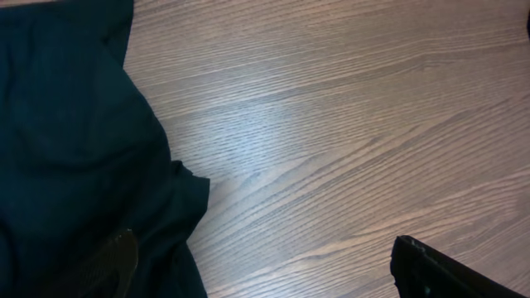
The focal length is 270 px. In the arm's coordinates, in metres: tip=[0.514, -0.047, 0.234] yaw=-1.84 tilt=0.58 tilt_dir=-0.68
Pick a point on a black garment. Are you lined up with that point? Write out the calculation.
Black garment: at (94, 183)
Spot straight below the gripper: (215, 190)
Gap right in the image ~ -0.128 m
Gap up in the image ~ 0.008 m
Image right, in the arm's axes = (cos(yaw), sin(yaw)) = (cos(-1.84), sin(-1.84)) = (-0.266, -0.964)
Image up, in the arm's axes = (-sin(yaw), cos(yaw)) = (0.964, -0.266)
Move = gap right * image right + gap up * image up = -0.128 * (-0.266, -0.964) + 0.008 * (0.964, -0.266) = (0.042, 0.121) m
New position = tip + move = (0.514, -0.047) + (0.042, 0.121) = (0.556, 0.074) m
Length of the move = sqrt(0.042**2 + 0.121**2) = 0.128 m
Lined up (within 0.02 m)? 0.128 >= 0.02, so no
